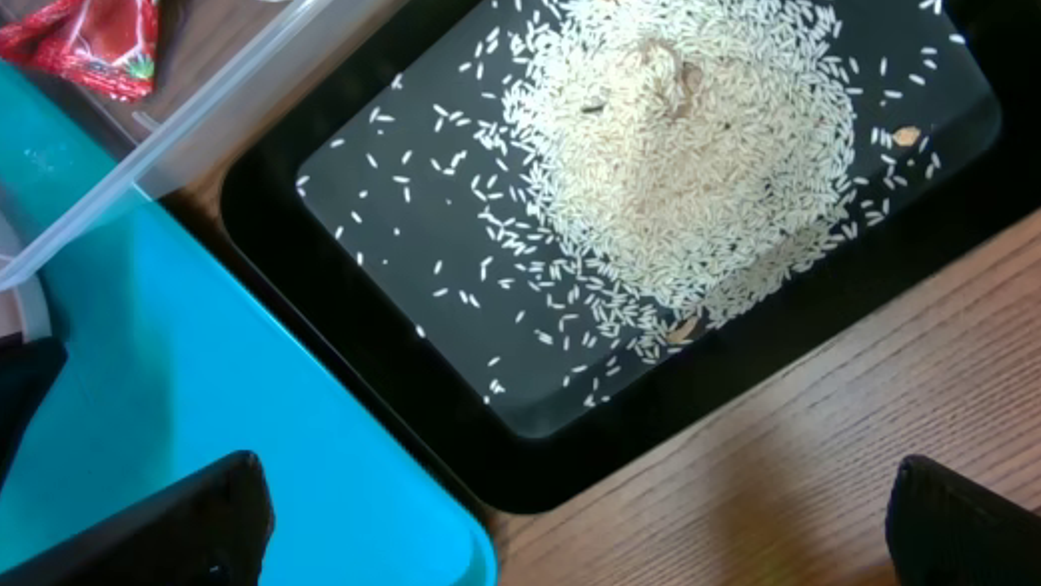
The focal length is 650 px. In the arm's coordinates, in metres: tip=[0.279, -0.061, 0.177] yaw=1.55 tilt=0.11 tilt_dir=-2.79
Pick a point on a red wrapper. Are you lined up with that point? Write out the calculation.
Red wrapper: at (86, 41)
Spot straight below the gripper: (595, 193)
Gap right in the picture: about -0.199 m
Gap up in the picture: about 0.059 m
Picture right, in the arm's axes = (cos(yaw), sin(yaw)) = (cos(1.55), sin(1.55)) = (0.021, 1.000)
Picture up, in the arm's axes = (-sin(yaw), cos(yaw)) = (-1.000, 0.021)
Move = gap right * picture right + gap up * picture up = -0.199 * (0.021, 1.000) + 0.059 * (-1.000, 0.021) = (-0.063, -0.198) m
Goal = tip + move = (0.279, -0.061) + (-0.063, -0.198) = (0.216, -0.259) m
Distance to move = sqrt((-0.063)^2 + (-0.198)^2) = 0.208 m
Lined up (within 0.02 m)? 0.208 >= 0.02, so no
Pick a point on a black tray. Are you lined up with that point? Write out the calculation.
Black tray: at (530, 453)
Spot straight below the gripper: (595, 193)
Gap right in the picture: about -0.028 m
Gap up in the picture: about -0.126 m
Picture right, in the arm's axes = (cos(yaw), sin(yaw)) = (cos(1.55), sin(1.55)) = (0.021, 1.000)
Picture up, in the arm's axes = (-sin(yaw), cos(yaw)) = (-1.000, 0.021)
Move = gap right * picture right + gap up * picture up = -0.028 * (0.021, 1.000) + (-0.126) * (-1.000, 0.021) = (0.125, -0.031) m
Goal = tip + move = (0.279, -0.061) + (0.125, -0.031) = (0.404, -0.092) m
Distance to move = sqrt(0.125^2 + (-0.031)^2) = 0.129 m
Lined up (within 0.02 m)? 0.129 >= 0.02, so no
